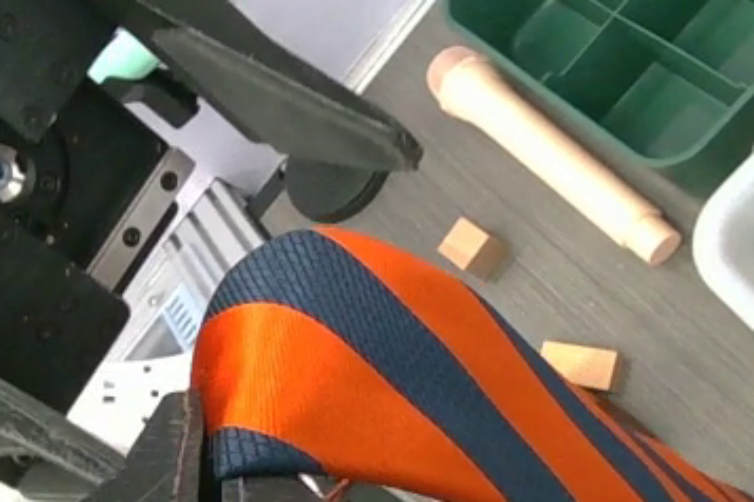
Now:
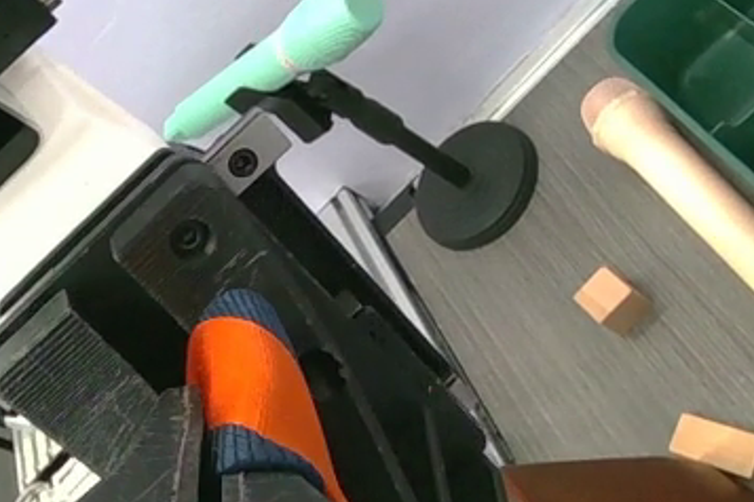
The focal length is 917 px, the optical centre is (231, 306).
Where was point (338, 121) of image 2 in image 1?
[205, 106]
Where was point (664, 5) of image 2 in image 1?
out of view
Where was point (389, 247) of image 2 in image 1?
[264, 229]
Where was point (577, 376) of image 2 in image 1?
hidden
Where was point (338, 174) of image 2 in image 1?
[210, 167]
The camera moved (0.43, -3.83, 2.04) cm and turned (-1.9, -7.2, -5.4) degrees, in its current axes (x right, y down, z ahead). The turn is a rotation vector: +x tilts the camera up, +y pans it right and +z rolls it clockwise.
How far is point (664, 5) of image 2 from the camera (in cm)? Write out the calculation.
In image 1: out of view, so can't triangulate
Estimated depth ≈ 58.5 cm
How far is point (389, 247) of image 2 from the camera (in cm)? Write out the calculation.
In image 1: (264, 229)
Lens distortion: small
With the camera's turn undone = (264, 229) rotated by (1.9, 7.2, 5.4) degrees = (389, 206)
Disparity in y = 206 - 247 = -41 px
Pixels from centre = 206 - 306 = -100 px
Depth = (focal length × move down - pixels from centre × move ahead) / disparity = (917 × (-3.83) - (-100) × 2.04) / (-41) = (-3512.11 - (-204)) / (-41) = -3308.11 / (-41) = 80.7 cm
